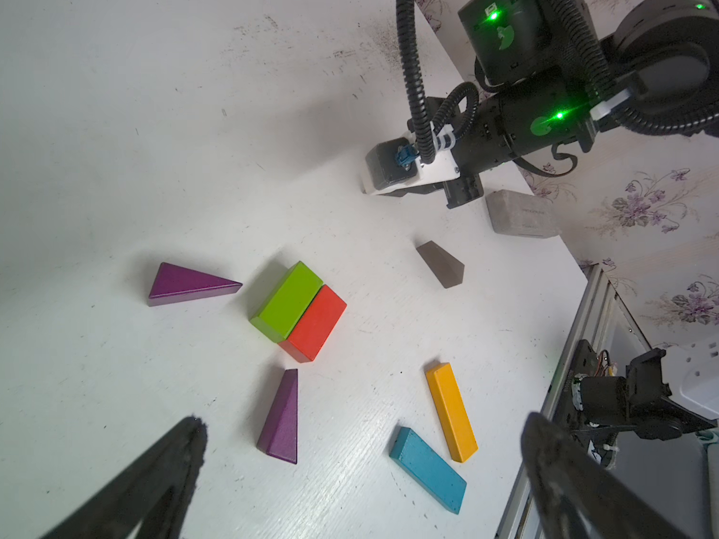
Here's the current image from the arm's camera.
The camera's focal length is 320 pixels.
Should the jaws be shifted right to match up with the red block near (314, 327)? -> no
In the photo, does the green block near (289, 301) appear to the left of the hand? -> yes
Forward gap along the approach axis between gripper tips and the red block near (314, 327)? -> 15.8 cm
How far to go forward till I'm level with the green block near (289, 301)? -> 16.3 cm
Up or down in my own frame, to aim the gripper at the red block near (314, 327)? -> down
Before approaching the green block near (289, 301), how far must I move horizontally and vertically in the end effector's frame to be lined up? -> 6.4 cm left, 7.3 cm down
